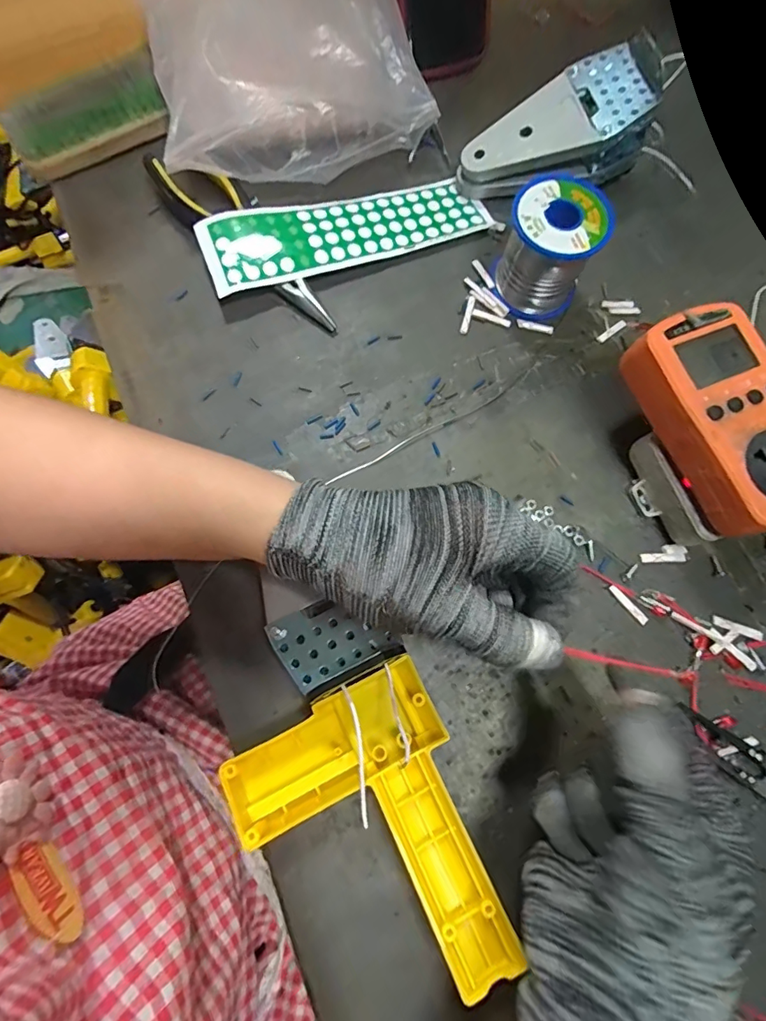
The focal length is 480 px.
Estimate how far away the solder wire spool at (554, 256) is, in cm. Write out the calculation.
Edges: (591, 182), (510, 312)
Actual span: about 10.8 cm
Apparent span = sqrt((591 - 510)^2 + (312 - 182)^2) = 153 px
Depth = focal length * actual span / apparent span = 480 * 10.8 / 153 = 33.9 cm
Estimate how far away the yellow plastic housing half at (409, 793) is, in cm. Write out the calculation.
Edges: (315, 701), (469, 1007)
Actual span: about 17.9 cm
Apparent span = sqrt((469 - 315)^2 + (1007 - 701)^2) = 343 px
Depth = focal length * actual span / apparent span = 480 * 17.9 / 343 = 25.0 cm
